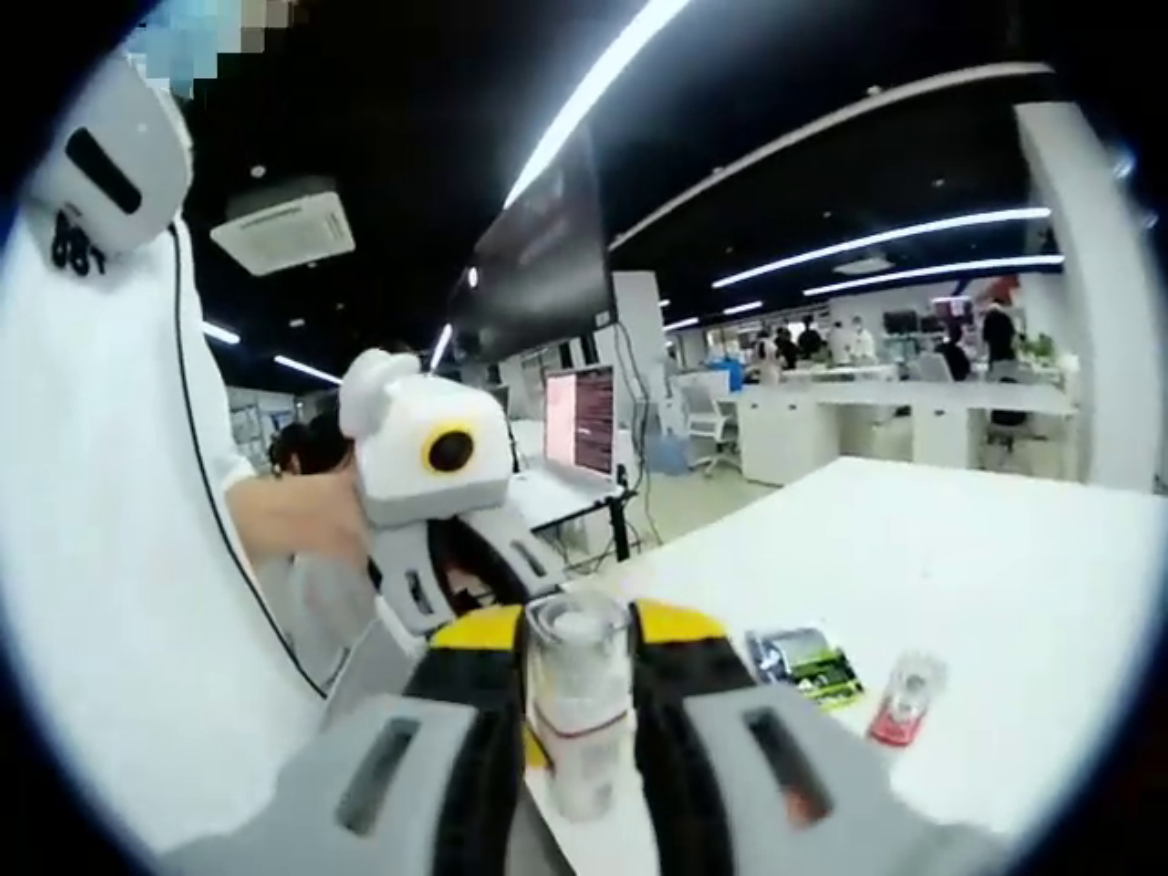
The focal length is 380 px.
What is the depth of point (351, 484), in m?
0.20
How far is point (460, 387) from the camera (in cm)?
17.3
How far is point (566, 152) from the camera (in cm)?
53.4
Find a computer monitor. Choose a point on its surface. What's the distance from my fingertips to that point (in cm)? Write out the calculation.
Where the fingertips would meet: at (612, 592), depth: about 12.8 cm
Computer monitor: at (577, 396), depth: about 83.3 cm
Forward = object depth - fingertip depth = 83.3 - 12.8 = 70.5 cm
Right of the fingertips: about -1.8 cm
Down from the fingertips: about -14.2 cm
Distance = sqrt(forward^2 + right^2 + down^2) = sqrt(70.5^2 + (-1.8)^2 + (-14.2)^2) = 71.9 cm
